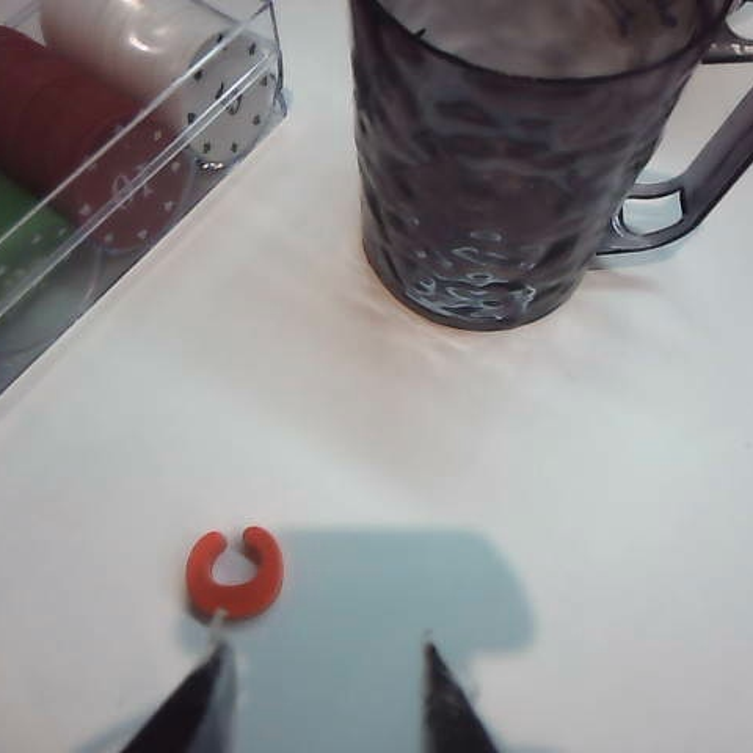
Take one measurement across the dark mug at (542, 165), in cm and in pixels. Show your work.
Actual size ≈ 9.8 cm
Endpoints: (360, 165), (747, 165)
Size in pixels = 747 - 360 = 387 px
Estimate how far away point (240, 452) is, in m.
0.20
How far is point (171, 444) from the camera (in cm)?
19.7
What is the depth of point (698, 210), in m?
0.20
